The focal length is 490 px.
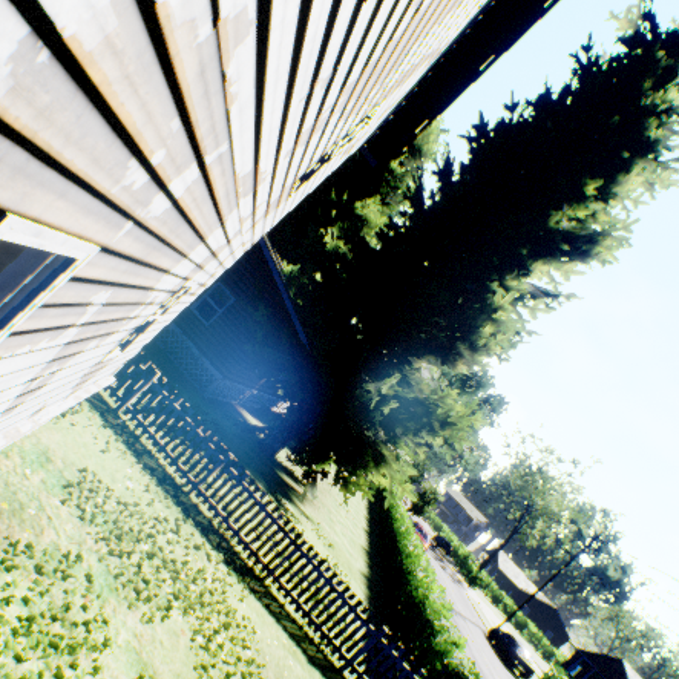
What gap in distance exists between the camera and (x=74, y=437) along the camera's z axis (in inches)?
333

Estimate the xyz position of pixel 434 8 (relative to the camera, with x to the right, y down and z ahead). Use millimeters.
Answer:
(794, -2729, 4495)

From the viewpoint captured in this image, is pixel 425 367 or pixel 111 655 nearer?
pixel 111 655

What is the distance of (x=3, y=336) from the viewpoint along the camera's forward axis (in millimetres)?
2574

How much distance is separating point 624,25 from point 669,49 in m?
2.93

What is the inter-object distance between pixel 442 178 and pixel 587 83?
6528 millimetres

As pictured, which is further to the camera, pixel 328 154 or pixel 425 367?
pixel 425 367

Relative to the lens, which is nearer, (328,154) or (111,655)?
(111,655)

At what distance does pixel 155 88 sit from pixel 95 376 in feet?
21.4

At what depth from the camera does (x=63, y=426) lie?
845cm

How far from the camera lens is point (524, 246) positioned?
1961cm

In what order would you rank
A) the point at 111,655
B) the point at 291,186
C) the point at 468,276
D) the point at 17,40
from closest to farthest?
the point at 17,40 → the point at 111,655 → the point at 291,186 → the point at 468,276

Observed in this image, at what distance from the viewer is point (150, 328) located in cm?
789

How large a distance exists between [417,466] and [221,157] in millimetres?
62383

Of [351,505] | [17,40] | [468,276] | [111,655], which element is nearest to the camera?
[17,40]

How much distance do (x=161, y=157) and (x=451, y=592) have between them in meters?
41.5

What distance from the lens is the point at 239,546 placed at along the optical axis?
10508 mm

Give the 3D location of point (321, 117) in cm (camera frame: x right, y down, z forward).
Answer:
(-16, -188, 452)

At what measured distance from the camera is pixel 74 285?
2.88m

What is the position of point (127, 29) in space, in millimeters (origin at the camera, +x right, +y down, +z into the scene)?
(-566, -813, 1421)

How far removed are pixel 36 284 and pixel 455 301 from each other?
721 inches

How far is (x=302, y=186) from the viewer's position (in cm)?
776

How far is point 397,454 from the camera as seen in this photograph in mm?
18314
